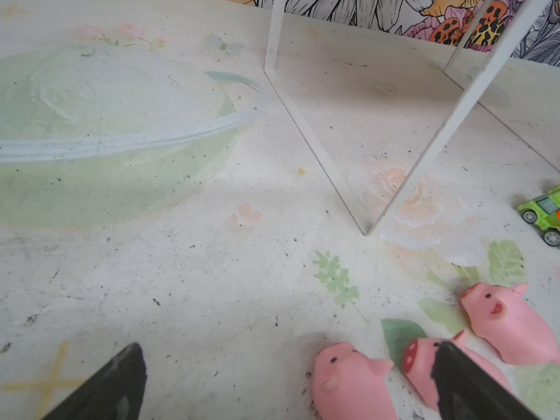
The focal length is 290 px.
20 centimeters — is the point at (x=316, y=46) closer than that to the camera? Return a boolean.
False

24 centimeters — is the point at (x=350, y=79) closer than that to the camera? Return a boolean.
False

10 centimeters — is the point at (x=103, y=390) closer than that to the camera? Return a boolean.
True

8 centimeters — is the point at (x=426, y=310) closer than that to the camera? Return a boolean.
False

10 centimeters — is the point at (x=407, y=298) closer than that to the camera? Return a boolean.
False

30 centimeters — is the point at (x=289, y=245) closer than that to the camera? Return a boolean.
True

